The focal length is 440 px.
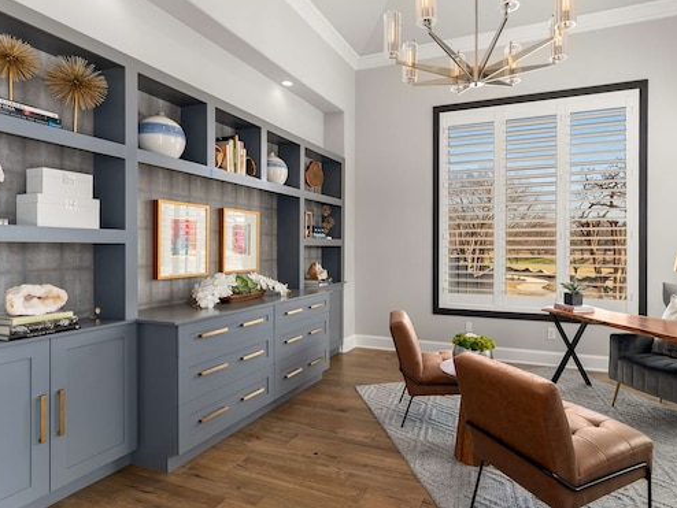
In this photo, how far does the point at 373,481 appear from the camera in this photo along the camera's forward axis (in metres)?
2.53

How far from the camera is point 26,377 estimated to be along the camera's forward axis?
7.21 ft

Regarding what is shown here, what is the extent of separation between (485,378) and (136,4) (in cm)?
318

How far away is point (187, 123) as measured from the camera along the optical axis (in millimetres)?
3418

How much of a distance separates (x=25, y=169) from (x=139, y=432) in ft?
5.32

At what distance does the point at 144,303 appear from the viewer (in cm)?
322

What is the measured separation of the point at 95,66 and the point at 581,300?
13.8ft

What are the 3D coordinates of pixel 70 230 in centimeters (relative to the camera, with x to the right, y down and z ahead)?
(-139, -12, 243)

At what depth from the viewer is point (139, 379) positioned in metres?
2.78

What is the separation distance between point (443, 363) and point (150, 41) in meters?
3.01

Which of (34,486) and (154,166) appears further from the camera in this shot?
(154,166)

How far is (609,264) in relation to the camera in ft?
14.3

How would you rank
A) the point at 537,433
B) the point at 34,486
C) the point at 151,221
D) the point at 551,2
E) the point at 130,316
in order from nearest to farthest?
the point at 537,433 < the point at 34,486 < the point at 130,316 < the point at 151,221 < the point at 551,2

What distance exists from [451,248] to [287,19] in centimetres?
297

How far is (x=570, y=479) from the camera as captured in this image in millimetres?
1657

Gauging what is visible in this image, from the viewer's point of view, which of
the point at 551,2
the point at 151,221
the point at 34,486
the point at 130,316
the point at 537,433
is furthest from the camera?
the point at 551,2

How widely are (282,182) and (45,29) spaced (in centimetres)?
226

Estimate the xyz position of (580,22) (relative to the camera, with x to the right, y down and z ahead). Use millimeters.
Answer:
(2566, -2457, 4422)

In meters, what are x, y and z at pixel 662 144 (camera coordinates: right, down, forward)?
(3.26, -1.10, 4.14)

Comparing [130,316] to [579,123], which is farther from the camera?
[579,123]

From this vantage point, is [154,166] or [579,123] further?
[579,123]

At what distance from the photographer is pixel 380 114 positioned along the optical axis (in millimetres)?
5475

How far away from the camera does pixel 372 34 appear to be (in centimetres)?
518
